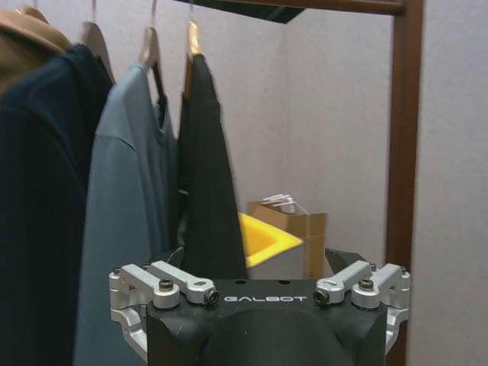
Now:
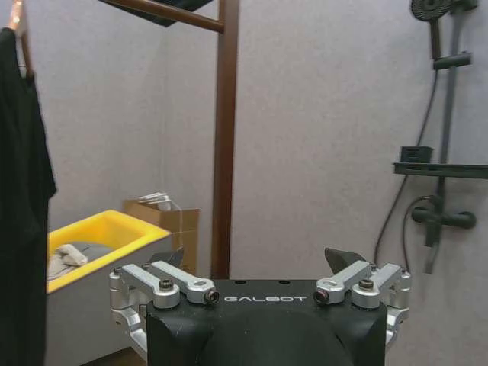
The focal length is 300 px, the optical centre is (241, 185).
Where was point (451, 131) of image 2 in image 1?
out of view
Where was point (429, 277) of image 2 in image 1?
out of view
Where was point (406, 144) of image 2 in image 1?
out of view
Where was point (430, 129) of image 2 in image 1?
out of view
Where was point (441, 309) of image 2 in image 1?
out of view
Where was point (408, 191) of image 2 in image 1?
out of view
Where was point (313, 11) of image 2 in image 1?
out of view
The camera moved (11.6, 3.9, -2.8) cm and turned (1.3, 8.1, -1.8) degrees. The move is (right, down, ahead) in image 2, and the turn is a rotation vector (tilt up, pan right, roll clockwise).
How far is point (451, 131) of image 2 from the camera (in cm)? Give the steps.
Same point in image 1: out of view, so can't triangulate
Depth ≈ 103.0 cm
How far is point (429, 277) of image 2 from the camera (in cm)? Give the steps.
Same point in image 1: out of view, so can't triangulate
Depth ≈ 108.1 cm
